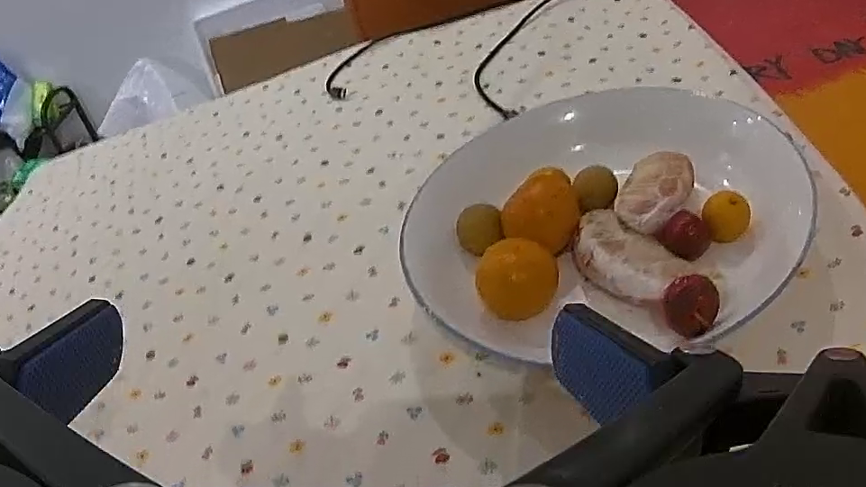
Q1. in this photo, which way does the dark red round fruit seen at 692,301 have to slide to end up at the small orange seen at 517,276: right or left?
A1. left

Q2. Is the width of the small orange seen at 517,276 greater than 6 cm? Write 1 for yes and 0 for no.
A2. 0

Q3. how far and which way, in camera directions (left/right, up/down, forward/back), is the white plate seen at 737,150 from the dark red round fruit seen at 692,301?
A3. right by 6.9 cm, then up by 6.0 cm, then forward by 7.2 cm

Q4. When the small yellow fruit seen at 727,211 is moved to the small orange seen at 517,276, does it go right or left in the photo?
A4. left

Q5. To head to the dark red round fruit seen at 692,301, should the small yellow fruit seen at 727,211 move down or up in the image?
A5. down

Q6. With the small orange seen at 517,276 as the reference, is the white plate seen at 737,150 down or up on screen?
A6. up

